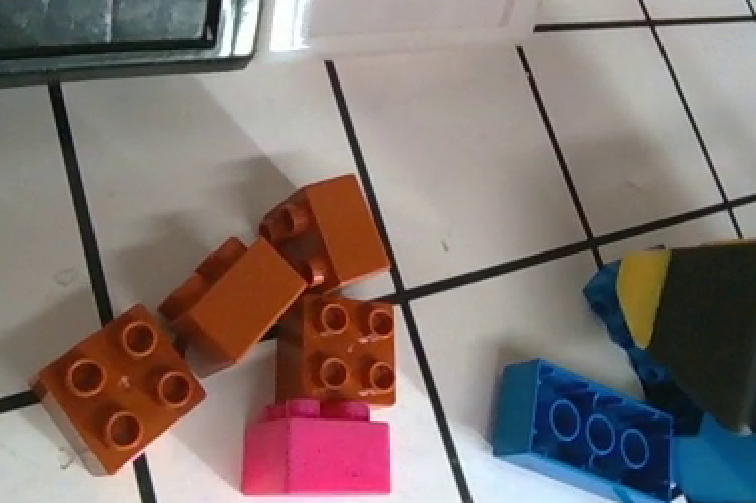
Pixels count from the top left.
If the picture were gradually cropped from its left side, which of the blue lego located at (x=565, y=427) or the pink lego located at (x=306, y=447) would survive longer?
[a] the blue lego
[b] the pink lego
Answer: a
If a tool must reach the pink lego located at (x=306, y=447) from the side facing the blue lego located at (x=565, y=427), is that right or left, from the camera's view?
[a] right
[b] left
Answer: a
